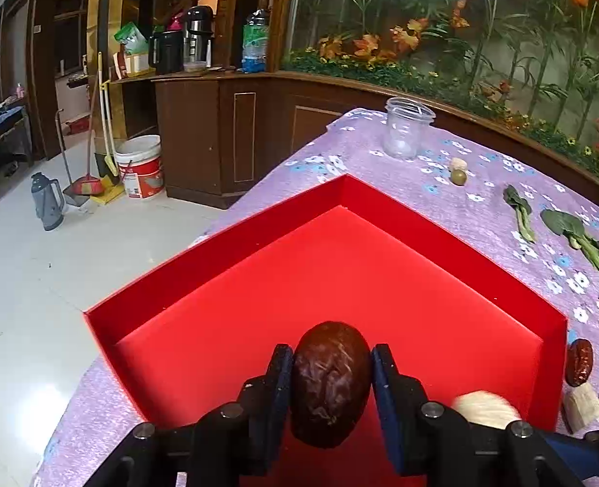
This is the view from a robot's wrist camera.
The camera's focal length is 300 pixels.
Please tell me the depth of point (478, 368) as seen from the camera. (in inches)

around 6.2in

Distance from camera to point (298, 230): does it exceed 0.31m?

no

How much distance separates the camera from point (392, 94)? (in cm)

around 110.8cm

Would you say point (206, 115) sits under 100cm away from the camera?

no

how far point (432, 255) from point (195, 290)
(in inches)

around 7.3in

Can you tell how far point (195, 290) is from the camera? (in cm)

around 18.2cm

